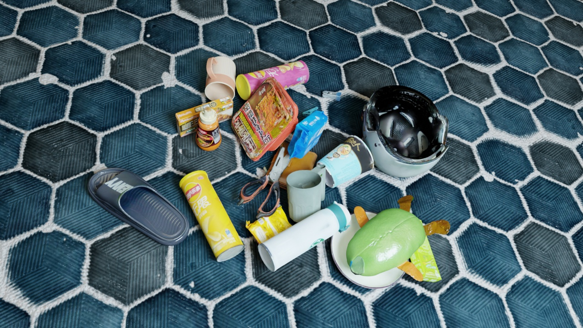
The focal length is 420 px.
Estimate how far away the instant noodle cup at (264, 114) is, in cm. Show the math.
Edges: (288, 94), (241, 145)
Actual span across the view ≈ 18.1 cm
Span in the image = √((288 − 241)² + (145 − 94)²) = 69 px
Distance from the camera = focal length × actual span ÷ span in the image = 420 × 18.1 ÷ 69 = 110.2 cm
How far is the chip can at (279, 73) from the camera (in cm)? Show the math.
Edges: (236, 88), (308, 69)
Actual span across the view ≈ 21.4 cm
Span in the image = √((308 − 236)² + (88 − 69)²) = 74 px
Distance from the camera = focal length × actual span ÷ span in the image = 420 × 21.4 ÷ 74 = 121.5 cm
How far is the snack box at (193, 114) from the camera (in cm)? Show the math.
Edges: (176, 125), (233, 106)
Actual span across the view ≈ 15.7 cm
Span in the image = √((233 − 176)² + (125 − 106)²) = 60 px
Distance from the camera = focal length × actual span ÷ span in the image = 420 × 15.7 ÷ 60 = 109.9 cm
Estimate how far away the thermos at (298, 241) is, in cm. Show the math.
Edges: (262, 260), (348, 210)
Actual span across the view ≈ 22.4 cm
Span in the image = √((348 − 262)² + (260 − 210)²) = 99 px
Distance from the camera = focal length × actual span ÷ span in the image = 420 × 22.4 ÷ 99 = 95.0 cm
